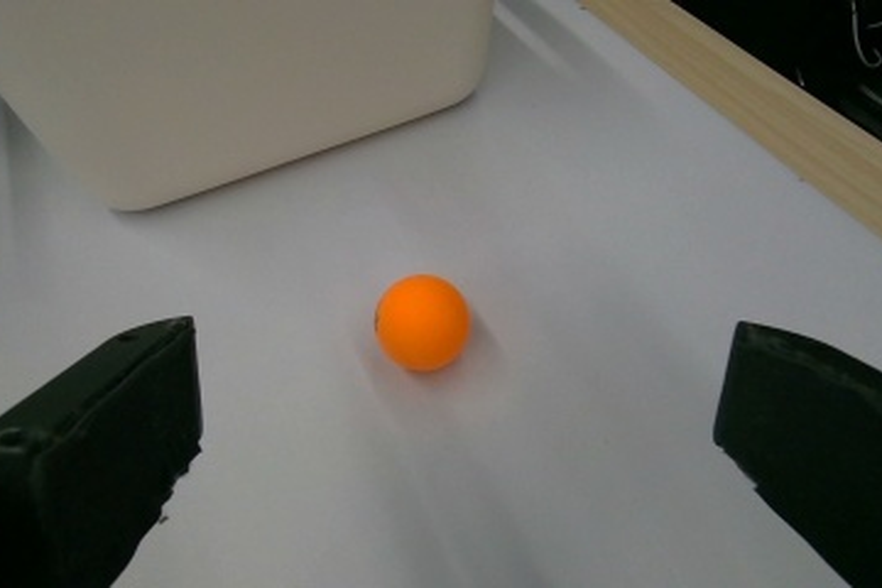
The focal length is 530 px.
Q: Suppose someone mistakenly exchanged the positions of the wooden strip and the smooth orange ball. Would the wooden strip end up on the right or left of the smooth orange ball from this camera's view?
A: Left
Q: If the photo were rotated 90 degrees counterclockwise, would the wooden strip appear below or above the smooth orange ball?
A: Above
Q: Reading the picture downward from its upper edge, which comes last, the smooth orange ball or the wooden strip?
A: The smooth orange ball
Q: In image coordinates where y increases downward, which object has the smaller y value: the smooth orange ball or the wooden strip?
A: The wooden strip
